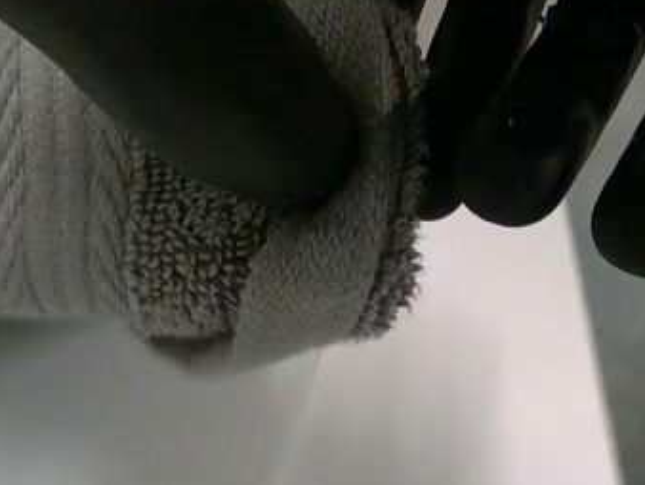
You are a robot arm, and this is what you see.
Which is the closer of the two, the surface at (397, 443) or the surface at (424, 329)?
Answer:
The surface at (397, 443)
Which is the closer of the two, the surface at (323, 373) or the surface at (180, 463)?
Answer:
The surface at (180, 463)
Which is the closer of the two, the surface at (273, 455) or the surface at (86, 478)?
Answer:
The surface at (86, 478)
how far away is the surface at (321, 449) from the camera in this shot
Answer:
0.277 metres
What distance separates the surface at (321, 449) from the surface at (424, 329)?
Answer:
0.091 metres
